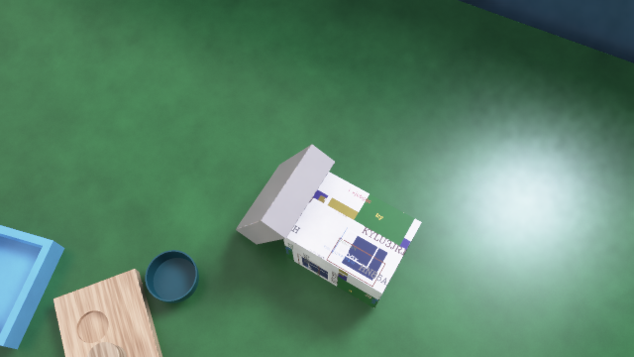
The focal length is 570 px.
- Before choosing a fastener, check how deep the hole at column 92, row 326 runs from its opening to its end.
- 0.5 centimetres
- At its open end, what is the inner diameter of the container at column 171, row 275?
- 4.3 centimetres
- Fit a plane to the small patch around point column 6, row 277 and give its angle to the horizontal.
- 0 deg
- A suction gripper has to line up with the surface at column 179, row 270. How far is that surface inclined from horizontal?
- 0 deg
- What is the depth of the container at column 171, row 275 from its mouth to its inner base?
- 1.6 centimetres
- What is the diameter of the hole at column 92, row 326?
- 2.8 centimetres
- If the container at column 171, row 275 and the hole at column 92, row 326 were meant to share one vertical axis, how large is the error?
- 7.9 centimetres
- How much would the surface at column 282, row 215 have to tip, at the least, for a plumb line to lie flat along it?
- 66 deg
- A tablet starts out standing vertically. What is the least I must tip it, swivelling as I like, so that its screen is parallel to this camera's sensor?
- 67 deg
